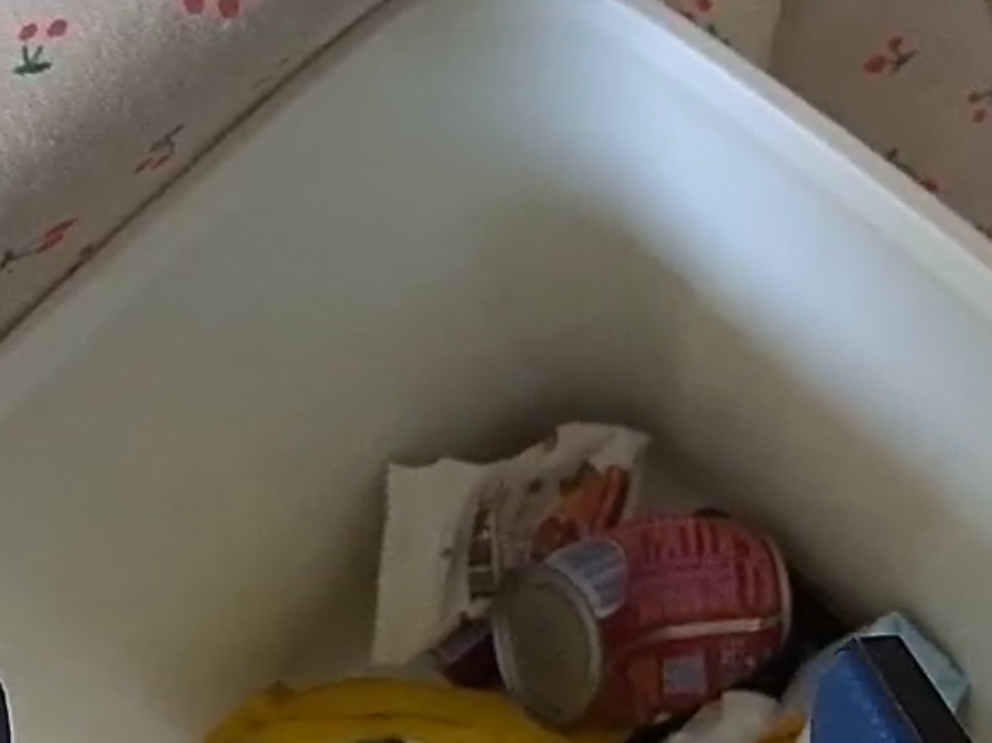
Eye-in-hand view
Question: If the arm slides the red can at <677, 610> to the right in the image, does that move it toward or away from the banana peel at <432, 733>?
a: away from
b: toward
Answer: a

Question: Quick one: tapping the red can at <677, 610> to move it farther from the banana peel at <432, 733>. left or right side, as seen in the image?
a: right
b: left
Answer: b

